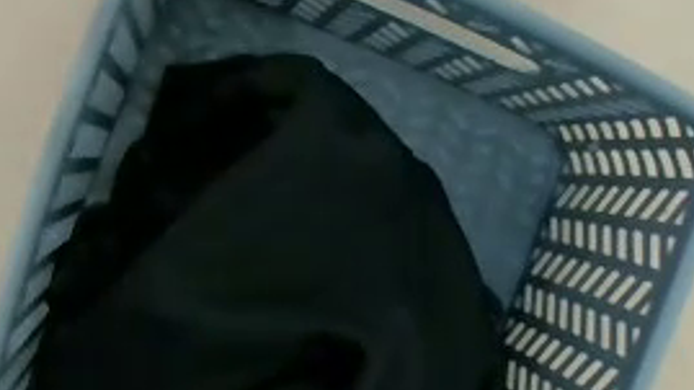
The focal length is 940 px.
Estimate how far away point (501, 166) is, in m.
0.432
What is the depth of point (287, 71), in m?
0.306
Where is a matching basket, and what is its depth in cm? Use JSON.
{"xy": [625, 244], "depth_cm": 37.2}
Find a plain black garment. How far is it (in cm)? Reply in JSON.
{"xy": [269, 357], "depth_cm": 30.9}
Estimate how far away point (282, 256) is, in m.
0.299
